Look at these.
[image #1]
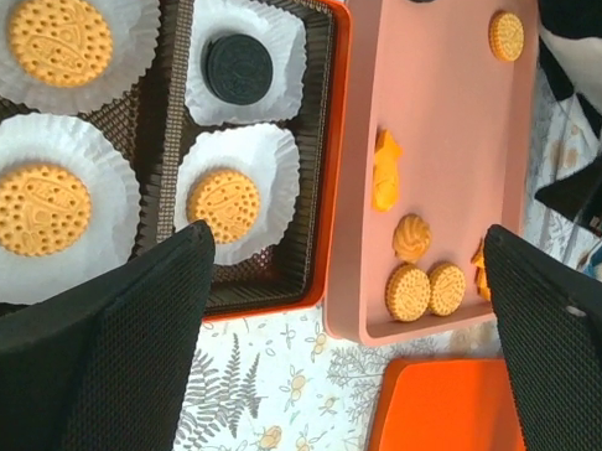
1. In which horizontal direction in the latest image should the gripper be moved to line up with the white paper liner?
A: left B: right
A: left
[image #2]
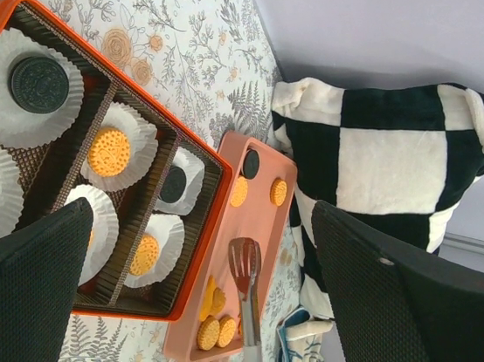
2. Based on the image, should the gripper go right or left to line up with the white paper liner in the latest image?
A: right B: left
B: left
